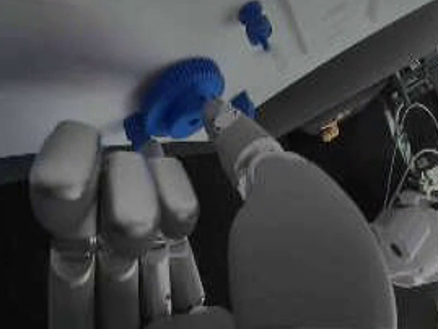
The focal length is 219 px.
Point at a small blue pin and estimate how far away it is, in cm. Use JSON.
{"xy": [253, 23], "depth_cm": 9.8}
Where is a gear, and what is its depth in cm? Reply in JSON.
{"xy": [180, 98], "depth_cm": 13.1}
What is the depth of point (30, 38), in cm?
5.8
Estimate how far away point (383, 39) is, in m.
0.209
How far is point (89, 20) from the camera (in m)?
0.068
